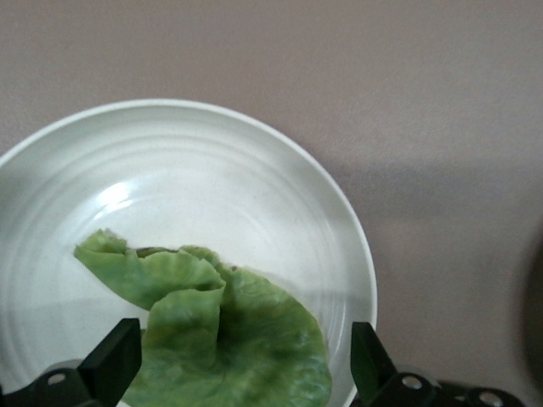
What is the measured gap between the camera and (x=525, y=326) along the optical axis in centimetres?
21.9

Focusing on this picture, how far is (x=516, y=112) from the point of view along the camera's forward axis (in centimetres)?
20.6

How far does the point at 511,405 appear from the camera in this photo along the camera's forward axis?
3.68 inches

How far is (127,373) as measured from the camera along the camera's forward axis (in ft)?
0.455

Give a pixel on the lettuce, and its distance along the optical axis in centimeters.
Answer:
(223, 338), 18.1 centimeters

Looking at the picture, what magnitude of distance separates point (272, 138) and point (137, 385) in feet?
0.459

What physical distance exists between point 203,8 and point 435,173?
15.1 cm

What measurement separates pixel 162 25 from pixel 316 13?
79 mm

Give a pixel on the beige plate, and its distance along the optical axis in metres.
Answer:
(248, 182), 0.178 metres

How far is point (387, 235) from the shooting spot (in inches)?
7.90

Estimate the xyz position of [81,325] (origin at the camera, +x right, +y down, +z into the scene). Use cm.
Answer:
(-9.4, 6.1, 17.6)

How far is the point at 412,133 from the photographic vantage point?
198 mm

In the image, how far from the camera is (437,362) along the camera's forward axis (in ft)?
0.698

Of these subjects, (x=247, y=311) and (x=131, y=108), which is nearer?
(x=131, y=108)

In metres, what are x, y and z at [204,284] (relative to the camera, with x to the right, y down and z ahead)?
(-0.032, 0.039, 0.171)

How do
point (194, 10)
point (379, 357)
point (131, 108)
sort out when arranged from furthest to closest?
point (194, 10), point (131, 108), point (379, 357)

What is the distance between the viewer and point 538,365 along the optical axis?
0.731 feet

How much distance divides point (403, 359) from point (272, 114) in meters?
0.159

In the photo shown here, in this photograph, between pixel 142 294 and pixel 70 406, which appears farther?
pixel 142 294
